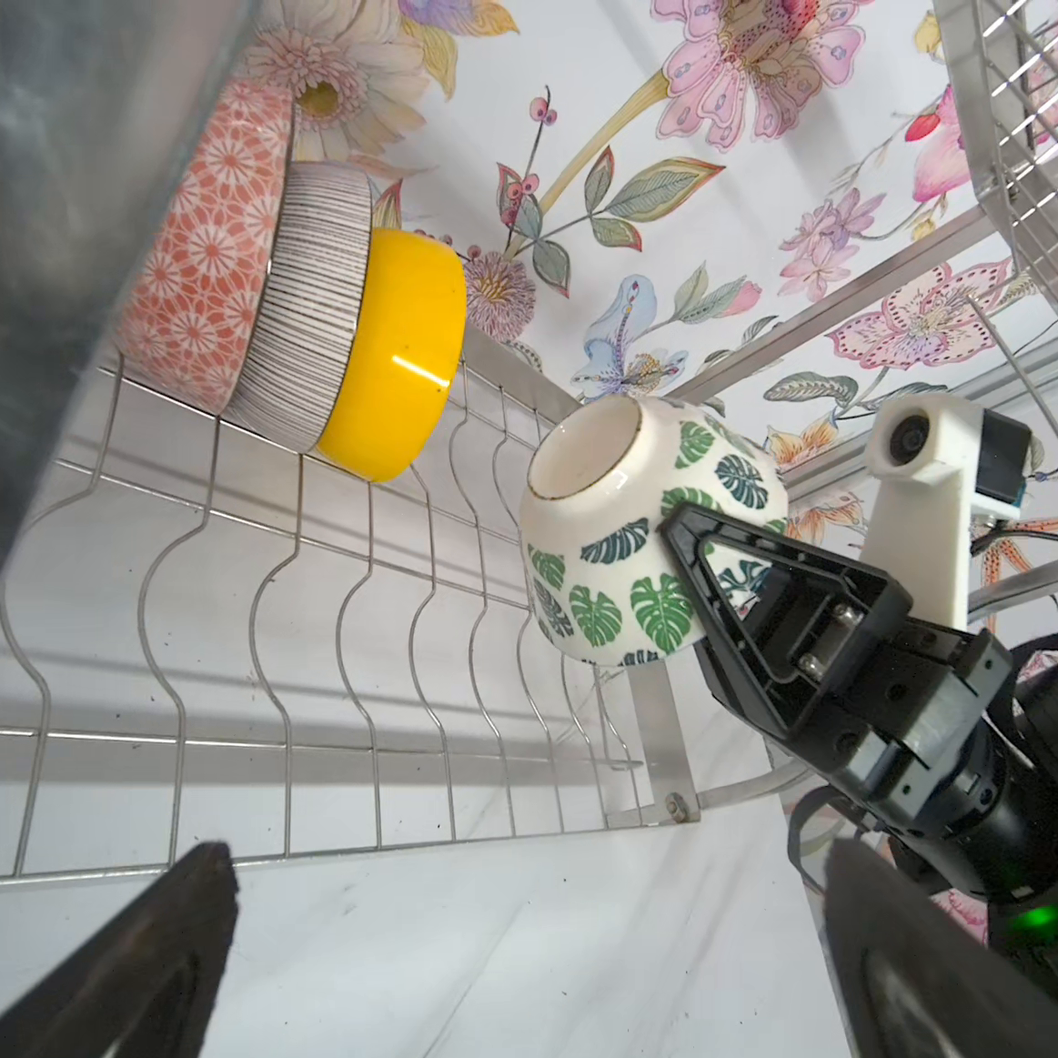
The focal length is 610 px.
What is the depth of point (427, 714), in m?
0.326
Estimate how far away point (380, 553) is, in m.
0.340
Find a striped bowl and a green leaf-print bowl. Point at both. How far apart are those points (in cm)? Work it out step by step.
Striped bowl: pixel (309, 303), depth ~ 21.5 cm
Green leaf-print bowl: pixel (610, 531), depth ~ 21.6 cm
Offset in the image plane ~ 13.0 cm
Depth offset = 21.6 - 21.5 = 0.1 cm
Distance = sqrt(offset in the image plane**2 + depth offset**2) = sqrt(13.0**2 + 0.1**2) = 13.0 cm
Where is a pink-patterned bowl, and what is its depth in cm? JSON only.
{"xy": [207, 255], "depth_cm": 19.0}
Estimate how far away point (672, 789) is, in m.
0.389
